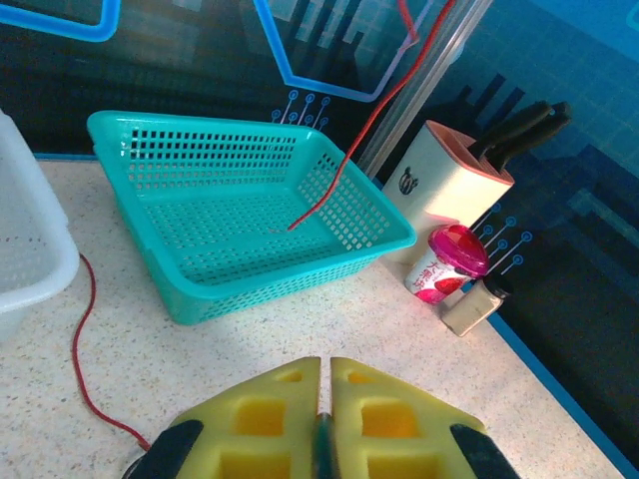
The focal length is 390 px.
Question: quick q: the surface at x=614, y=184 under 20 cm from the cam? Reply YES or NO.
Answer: NO.

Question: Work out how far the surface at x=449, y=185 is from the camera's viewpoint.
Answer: 55 cm, roughly.

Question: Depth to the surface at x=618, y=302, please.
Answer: 57 cm.

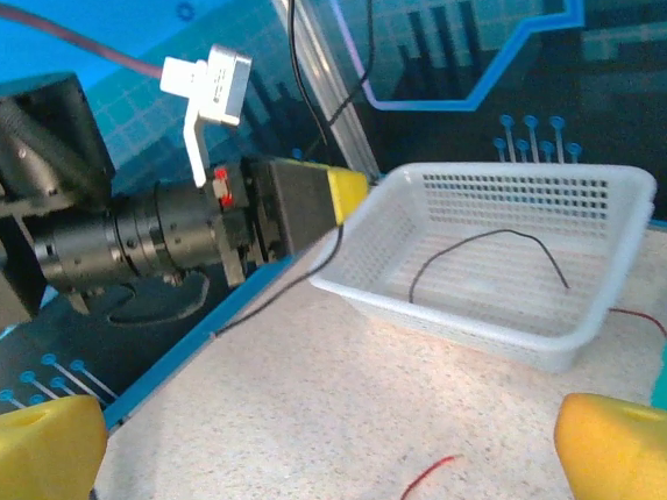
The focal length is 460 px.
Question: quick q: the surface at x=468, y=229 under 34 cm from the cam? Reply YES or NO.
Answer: NO.

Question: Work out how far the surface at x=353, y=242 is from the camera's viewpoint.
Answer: 65 cm, roughly.

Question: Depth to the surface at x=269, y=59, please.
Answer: 78 cm.

